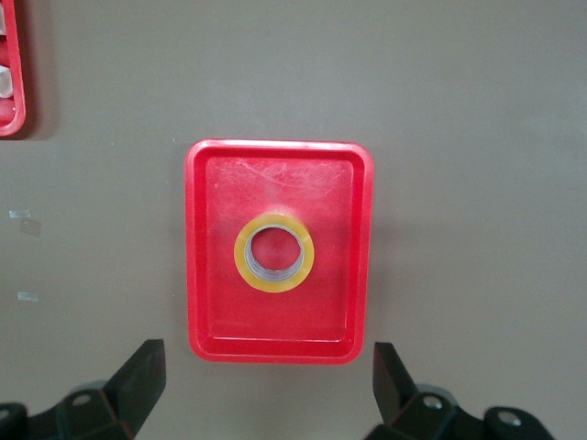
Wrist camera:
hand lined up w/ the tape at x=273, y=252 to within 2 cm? nope
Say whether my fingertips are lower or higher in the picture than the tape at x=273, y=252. lower
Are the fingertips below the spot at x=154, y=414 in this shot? nope
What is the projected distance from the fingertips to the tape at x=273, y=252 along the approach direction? 377 mm
